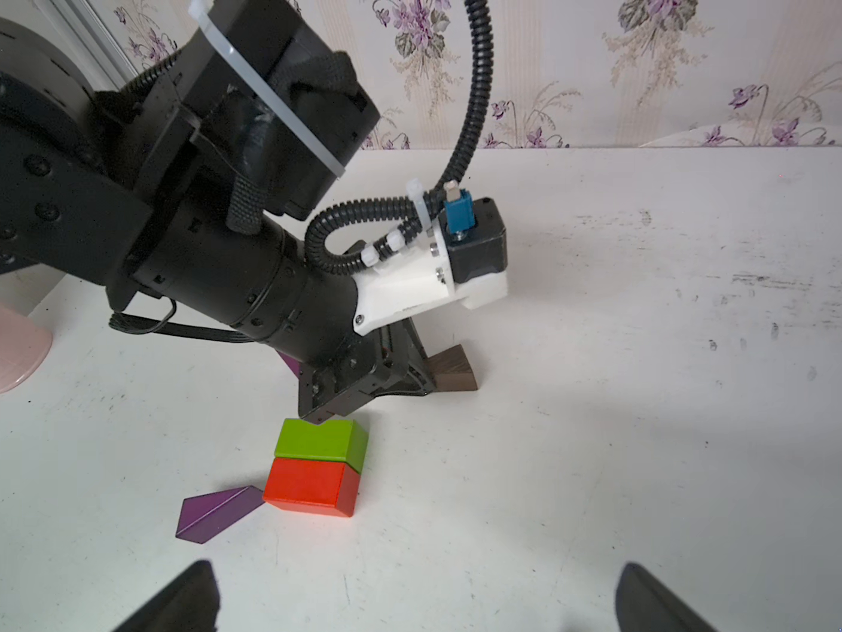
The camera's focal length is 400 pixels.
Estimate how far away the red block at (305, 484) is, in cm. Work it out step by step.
Physical span ≈ 6.5 cm
Opposite edges: (268, 480), (357, 491)
Apparent span = sqrt((357 - 268)^2 + (491 - 480)^2) = 90 px
Distance = focal length * physical span / apparent span = 400 * 6.5 / 90 = 28.9 cm
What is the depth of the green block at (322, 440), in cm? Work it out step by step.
Physical span ≈ 6.7 cm
Opposite edges: (280, 432), (366, 449)
Apparent span = sqrt((366 - 280)^2 + (449 - 432)^2) = 88 px
Distance = focal length * physical span / apparent span = 400 * 6.7 / 88 = 30.5 cm
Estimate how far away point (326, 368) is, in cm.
25.5
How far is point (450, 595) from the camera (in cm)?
25.0
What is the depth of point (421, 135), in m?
0.54
